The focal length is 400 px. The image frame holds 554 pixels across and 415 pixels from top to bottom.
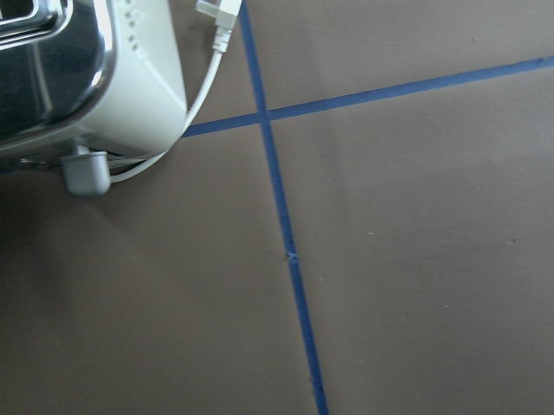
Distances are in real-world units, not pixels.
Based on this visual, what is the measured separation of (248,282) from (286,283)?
0.035 metres

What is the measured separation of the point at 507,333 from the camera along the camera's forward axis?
0.367 meters

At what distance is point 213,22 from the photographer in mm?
361

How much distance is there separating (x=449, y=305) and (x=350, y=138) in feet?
0.582

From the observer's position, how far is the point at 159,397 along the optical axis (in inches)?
15.02

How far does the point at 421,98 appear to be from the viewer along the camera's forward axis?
1.177 feet

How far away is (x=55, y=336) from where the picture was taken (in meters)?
0.382

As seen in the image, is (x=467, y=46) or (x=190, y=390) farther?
(x=190, y=390)

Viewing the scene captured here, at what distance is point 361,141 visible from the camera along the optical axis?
0.363 m

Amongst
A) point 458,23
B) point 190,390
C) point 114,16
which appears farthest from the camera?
point 190,390

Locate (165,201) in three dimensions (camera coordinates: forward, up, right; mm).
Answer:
(372, 7, -103)

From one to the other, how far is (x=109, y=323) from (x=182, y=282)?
0.264 ft

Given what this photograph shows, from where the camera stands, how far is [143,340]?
14.93 inches

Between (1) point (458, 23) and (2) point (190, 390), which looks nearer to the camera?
(1) point (458, 23)

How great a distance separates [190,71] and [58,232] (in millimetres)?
194

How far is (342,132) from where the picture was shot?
0.363 metres

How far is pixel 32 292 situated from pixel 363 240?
1.032ft

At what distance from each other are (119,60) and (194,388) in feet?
1.001

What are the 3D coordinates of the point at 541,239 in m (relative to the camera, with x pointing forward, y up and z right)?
(0.361, -0.027, 0.238)

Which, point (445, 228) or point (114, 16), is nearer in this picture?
point (114, 16)

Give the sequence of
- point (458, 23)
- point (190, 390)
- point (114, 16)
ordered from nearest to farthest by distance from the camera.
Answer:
point (114, 16), point (458, 23), point (190, 390)

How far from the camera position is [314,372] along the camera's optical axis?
0.375 meters

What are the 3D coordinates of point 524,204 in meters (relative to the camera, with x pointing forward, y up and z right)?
(0.360, 0.005, 0.221)
